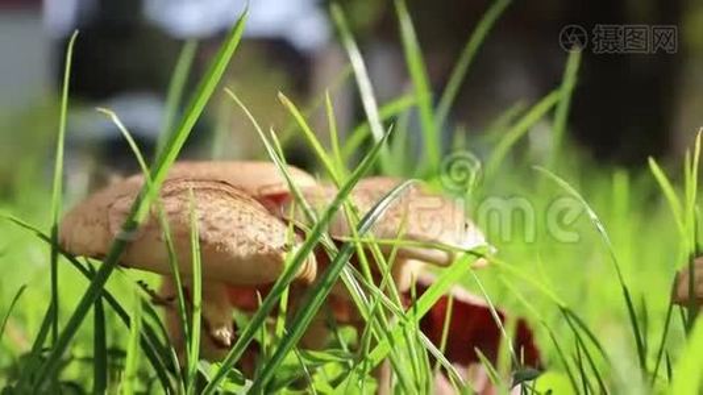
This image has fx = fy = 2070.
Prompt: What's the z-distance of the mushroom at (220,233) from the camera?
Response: 652mm.

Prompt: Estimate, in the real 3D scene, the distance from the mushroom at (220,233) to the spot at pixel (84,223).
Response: 56mm.

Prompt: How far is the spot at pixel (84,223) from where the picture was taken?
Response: 684mm.

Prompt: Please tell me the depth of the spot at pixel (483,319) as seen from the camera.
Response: 794mm.

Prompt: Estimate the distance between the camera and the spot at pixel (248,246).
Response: 650mm.

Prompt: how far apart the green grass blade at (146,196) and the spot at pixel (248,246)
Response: 50mm.

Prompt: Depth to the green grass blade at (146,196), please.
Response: 612mm.

